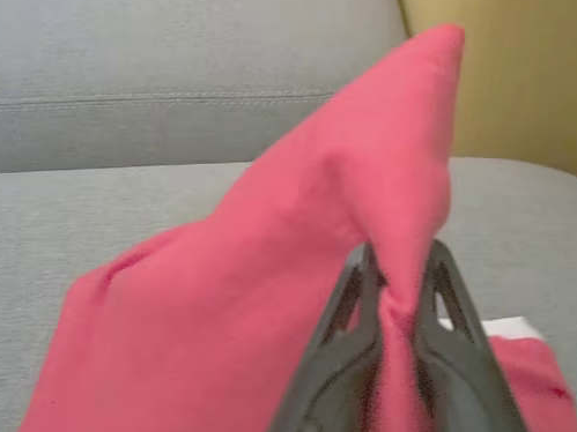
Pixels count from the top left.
Out of point (532, 341) and point (118, 111), closest to the camera is point (532, 341).
In camera coordinates, point (342, 13) has a depth of 53.9 centimetres.
Of point (230, 5) and point (64, 366), the lower depth value goes to point (64, 366).
The distance between the camera and point (21, 150) comes out to 50.2 centimetres.
The distance between the lens and point (22, 95) is 49.6 centimetres.
